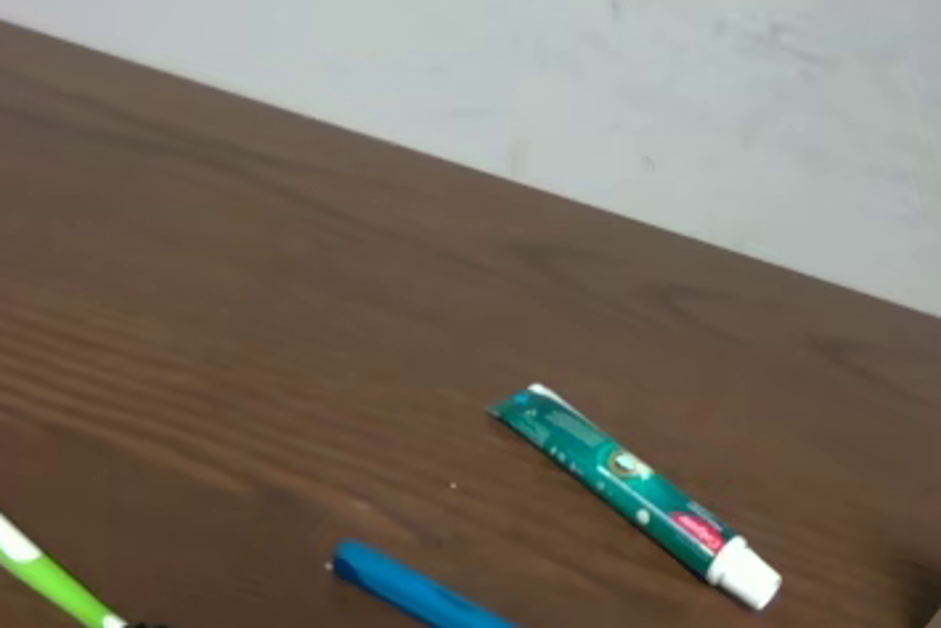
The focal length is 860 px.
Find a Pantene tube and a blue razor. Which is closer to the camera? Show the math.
Pantene tube: at (714, 552), depth ≈ 33.7 cm
Blue razor: at (367, 568), depth ≈ 29.3 cm
Comparison: 29.3 < 33.7
Closer to the camera: blue razor
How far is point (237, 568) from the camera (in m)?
0.289
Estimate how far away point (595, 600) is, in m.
0.323
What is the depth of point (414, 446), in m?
0.364
